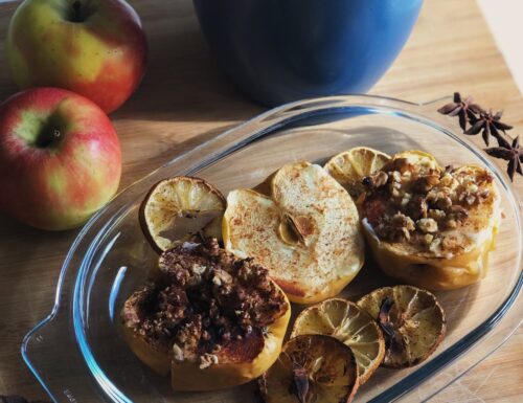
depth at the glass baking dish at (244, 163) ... 661 millimeters
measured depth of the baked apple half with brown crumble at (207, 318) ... 575 millimeters
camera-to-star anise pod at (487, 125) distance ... 674 millimeters
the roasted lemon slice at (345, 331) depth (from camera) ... 592 millimeters
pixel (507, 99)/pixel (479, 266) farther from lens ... pixel (507, 99)
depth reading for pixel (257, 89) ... 690 millimeters
